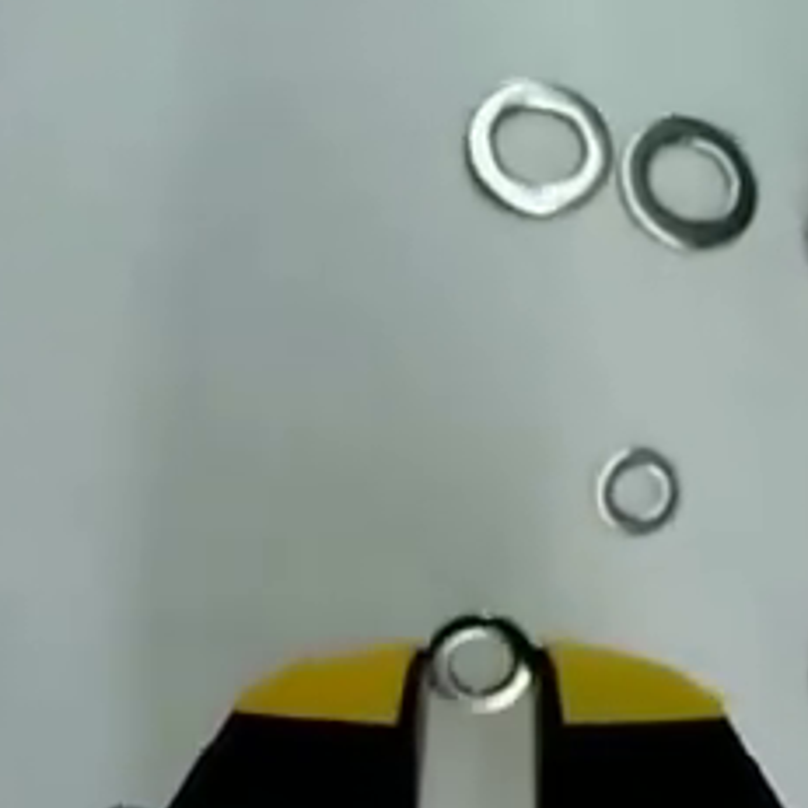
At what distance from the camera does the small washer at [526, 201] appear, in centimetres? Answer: 17.0 centimetres
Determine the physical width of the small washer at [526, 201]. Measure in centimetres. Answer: 3.4 centimetres
